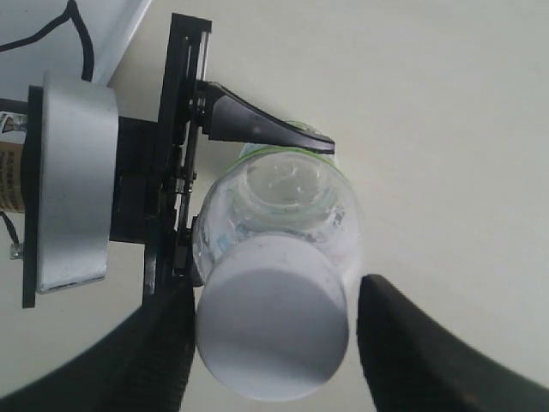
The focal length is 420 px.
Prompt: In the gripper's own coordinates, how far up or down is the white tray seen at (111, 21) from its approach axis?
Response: 0.080 meters up

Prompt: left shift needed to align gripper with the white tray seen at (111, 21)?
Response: yes

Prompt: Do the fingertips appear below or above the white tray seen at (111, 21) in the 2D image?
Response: below

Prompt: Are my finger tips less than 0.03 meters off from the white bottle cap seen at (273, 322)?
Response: yes

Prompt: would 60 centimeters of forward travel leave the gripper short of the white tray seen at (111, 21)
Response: no

